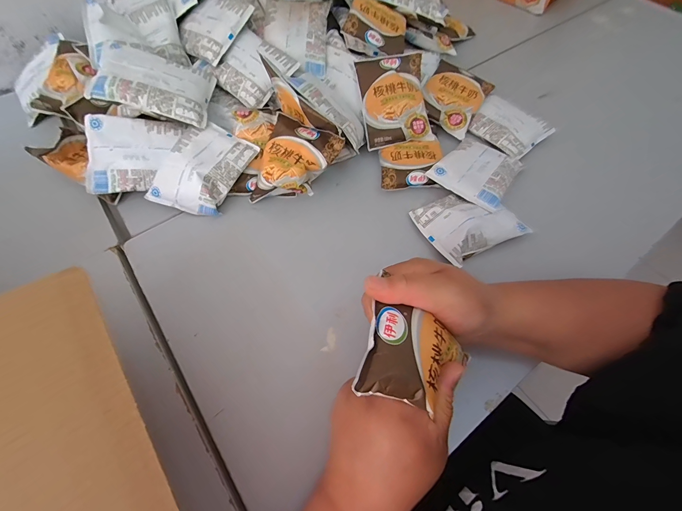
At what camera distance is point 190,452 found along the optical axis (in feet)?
0.903

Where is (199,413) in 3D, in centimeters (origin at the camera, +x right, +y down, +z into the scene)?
(-13.6, 15.2, 29.6)

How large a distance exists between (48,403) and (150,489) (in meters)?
0.089

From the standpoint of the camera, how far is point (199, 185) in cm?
37.9

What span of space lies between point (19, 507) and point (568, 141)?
1688 mm

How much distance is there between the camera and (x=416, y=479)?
0.651 feet

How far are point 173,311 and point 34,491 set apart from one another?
179 millimetres

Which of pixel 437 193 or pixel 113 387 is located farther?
pixel 437 193

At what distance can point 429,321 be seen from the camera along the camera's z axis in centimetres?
23.2

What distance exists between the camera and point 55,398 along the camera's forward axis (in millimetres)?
205

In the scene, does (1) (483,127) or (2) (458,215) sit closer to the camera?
(2) (458,215)

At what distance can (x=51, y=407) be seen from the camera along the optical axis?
201 millimetres

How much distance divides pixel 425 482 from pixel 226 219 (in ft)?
1.134

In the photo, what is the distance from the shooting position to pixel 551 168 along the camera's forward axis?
1462 millimetres

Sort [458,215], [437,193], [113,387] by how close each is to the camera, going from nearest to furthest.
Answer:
[113,387] → [458,215] → [437,193]

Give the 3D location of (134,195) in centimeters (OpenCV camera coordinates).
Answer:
(-27.1, -7.9, 40.5)

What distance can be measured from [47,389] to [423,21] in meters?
0.646

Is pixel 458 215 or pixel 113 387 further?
pixel 458 215

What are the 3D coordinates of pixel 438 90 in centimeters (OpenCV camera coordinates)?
(15.4, -26.0, 48.6)

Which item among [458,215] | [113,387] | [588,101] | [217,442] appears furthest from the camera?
[588,101]

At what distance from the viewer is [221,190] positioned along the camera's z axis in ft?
1.293

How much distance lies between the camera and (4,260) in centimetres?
39.1

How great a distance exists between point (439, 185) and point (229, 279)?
0.293 meters
